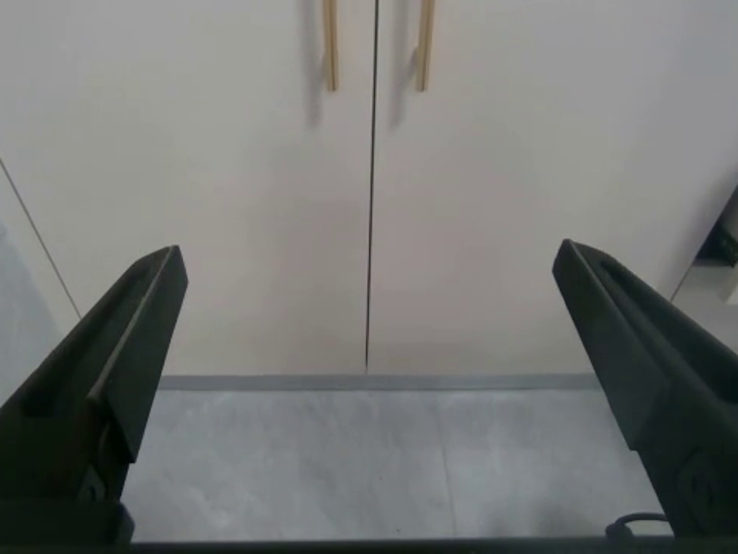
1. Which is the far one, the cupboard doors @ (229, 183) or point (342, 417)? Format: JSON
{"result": "point (342, 417)"}
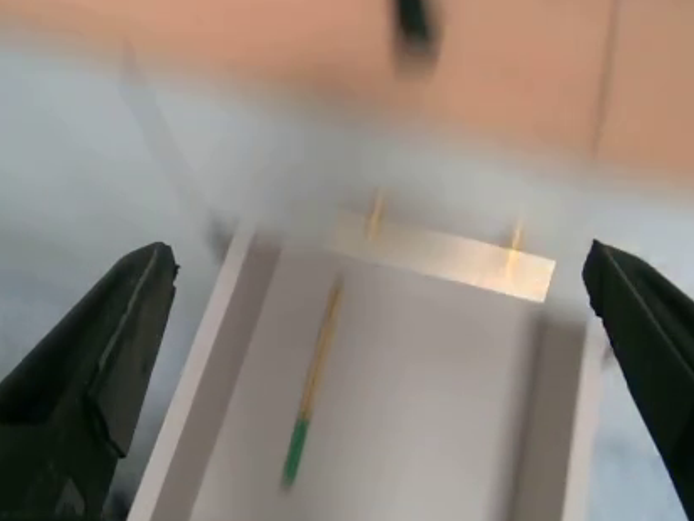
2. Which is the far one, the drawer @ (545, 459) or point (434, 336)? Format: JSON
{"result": "point (434, 336)"}
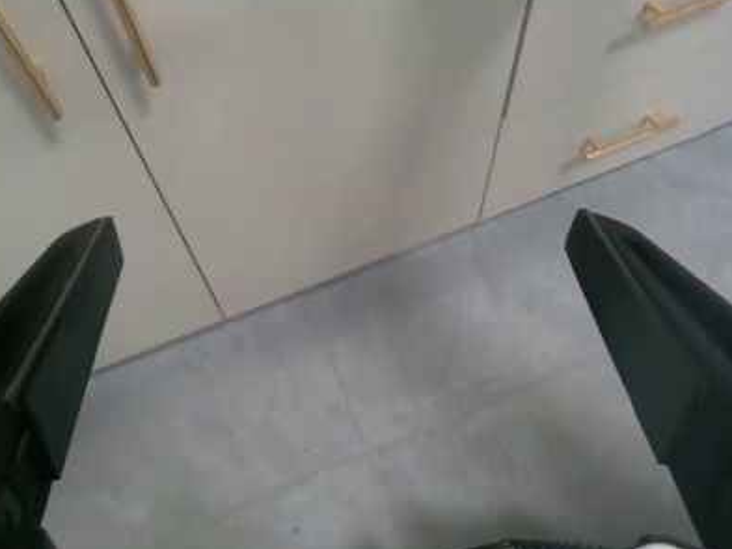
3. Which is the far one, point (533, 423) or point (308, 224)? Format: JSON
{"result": "point (533, 423)"}
